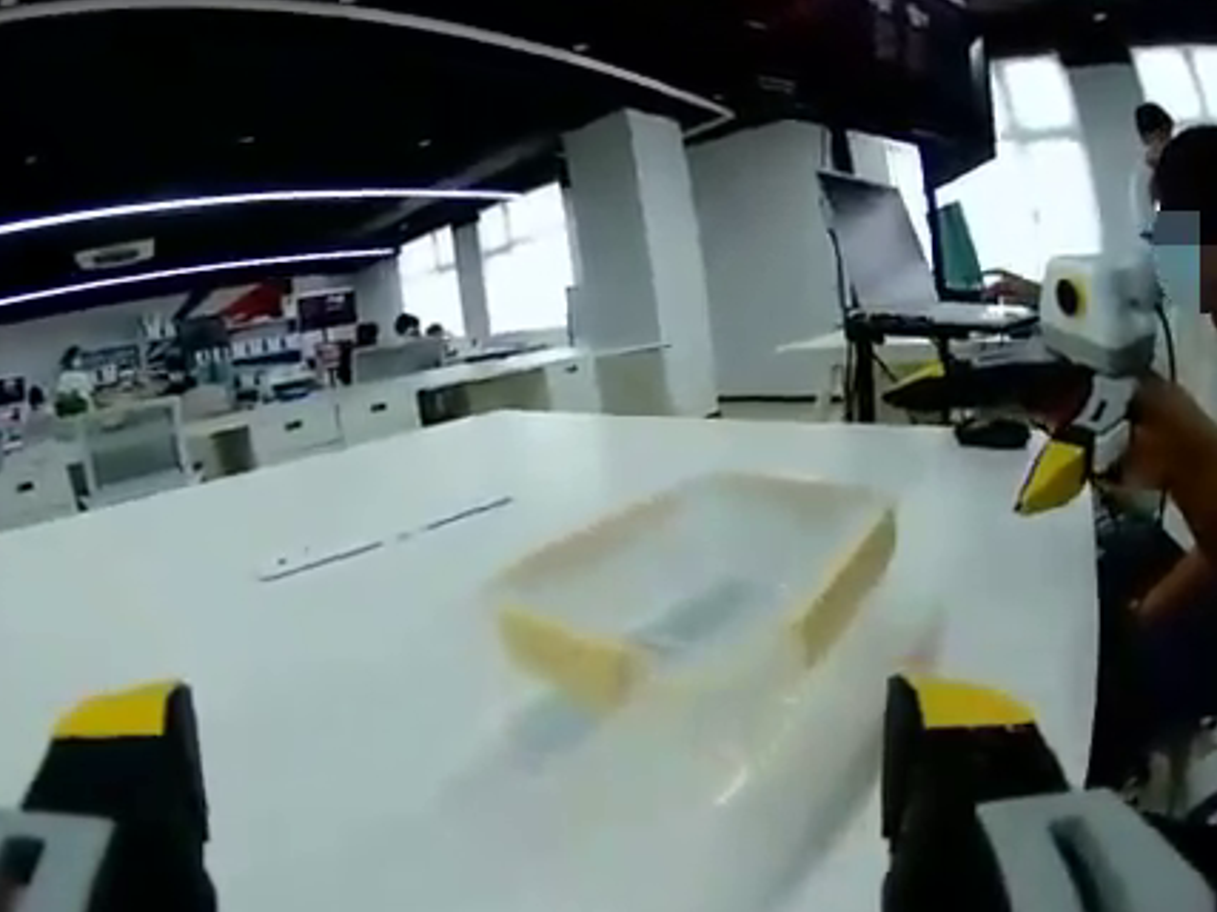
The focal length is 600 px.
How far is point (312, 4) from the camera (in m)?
2.275
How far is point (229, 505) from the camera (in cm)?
79.0
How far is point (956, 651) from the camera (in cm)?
23.9
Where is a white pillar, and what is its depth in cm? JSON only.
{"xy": [639, 260], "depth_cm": 437.8}
